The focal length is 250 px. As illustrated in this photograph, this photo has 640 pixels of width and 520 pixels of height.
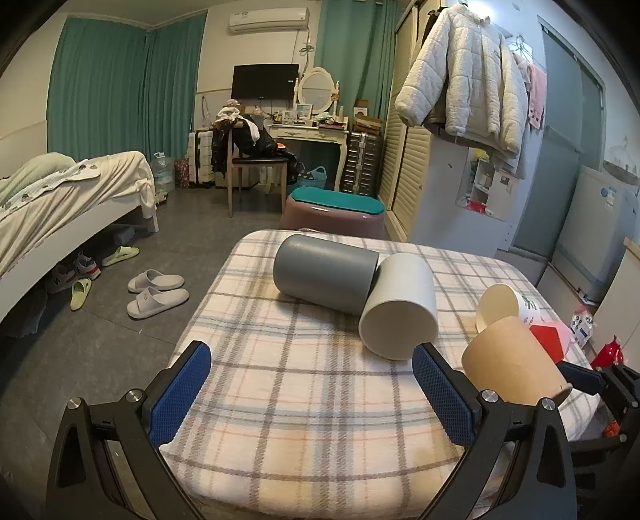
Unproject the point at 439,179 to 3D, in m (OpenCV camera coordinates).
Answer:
(0.634, -0.470, 1.033)

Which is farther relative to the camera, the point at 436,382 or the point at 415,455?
the point at 415,455

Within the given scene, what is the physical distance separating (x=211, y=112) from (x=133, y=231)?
6.077 feet

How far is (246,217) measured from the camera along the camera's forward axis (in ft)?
5.867

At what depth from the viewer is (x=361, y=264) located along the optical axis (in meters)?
0.230

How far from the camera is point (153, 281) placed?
0.994 meters

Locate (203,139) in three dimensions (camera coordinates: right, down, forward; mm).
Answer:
(-1126, -1401, 2116)

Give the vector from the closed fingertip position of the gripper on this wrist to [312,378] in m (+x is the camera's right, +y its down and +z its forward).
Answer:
(0.001, 0.053, 0.064)

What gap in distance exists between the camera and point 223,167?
1.652m

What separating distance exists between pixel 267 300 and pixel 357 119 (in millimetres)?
2241

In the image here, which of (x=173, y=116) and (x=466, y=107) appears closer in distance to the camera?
(x=466, y=107)

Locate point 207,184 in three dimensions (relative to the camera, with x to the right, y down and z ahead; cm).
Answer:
(-114.4, -98.5, 241.5)

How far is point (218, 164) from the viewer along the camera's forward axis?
64.76 inches

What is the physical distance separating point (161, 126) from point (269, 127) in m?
1.800

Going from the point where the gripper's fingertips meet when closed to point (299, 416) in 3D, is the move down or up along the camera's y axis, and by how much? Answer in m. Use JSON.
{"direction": "down", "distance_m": 0.072}

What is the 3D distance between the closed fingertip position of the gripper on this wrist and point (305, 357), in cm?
9.0

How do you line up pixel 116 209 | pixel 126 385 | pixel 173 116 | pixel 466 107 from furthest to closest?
pixel 173 116 > pixel 116 209 > pixel 466 107 > pixel 126 385

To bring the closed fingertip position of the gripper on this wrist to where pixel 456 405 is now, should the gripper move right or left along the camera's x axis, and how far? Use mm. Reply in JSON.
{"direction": "right", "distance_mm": 50}

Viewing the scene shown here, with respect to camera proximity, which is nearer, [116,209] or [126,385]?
[126,385]

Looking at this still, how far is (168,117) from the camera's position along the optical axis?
2363 mm

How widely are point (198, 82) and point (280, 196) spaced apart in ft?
6.307

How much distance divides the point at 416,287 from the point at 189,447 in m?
0.221

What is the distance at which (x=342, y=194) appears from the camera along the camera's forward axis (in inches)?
32.99

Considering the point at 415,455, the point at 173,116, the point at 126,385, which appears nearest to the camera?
the point at 415,455

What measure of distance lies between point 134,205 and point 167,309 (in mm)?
795

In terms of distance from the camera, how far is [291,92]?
6.791ft

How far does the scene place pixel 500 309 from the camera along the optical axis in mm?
224
